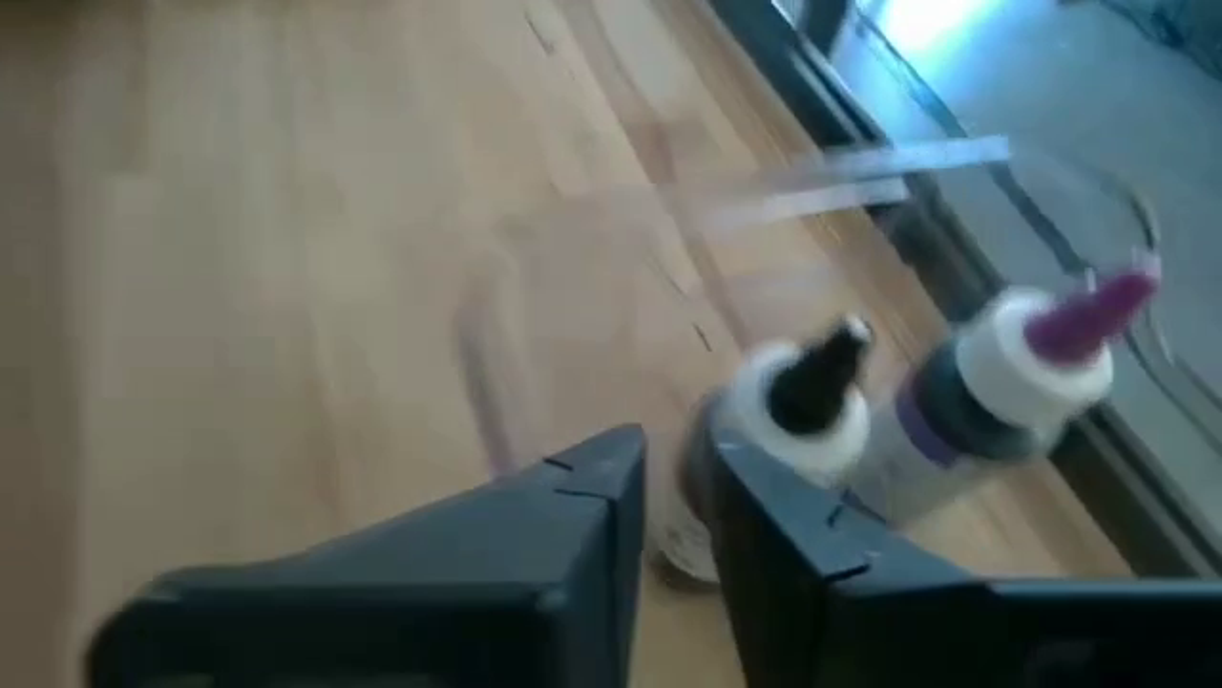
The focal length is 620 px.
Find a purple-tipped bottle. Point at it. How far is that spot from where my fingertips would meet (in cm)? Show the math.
Where the fingertips would meet: pixel (683, 451), depth: about 10.9 cm
Purple-tipped bottle: pixel (978, 411), depth: about 14.0 cm
Ahead = object depth - fingertip depth = 14.0 - 10.9 = 3.1 cm
Right of the fingertips: about 7.0 cm
Down from the fingertips: about -0.3 cm
Distance = sqrt(ahead^2 + right^2 + down^2) = sqrt(3.1^2 + 7.0^2 + (-0.3)^2) = 7.7 cm
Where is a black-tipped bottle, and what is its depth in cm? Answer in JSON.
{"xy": [791, 402], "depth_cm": 14.3}
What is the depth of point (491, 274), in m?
0.250
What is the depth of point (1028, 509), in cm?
22.0
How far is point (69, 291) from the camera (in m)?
0.223
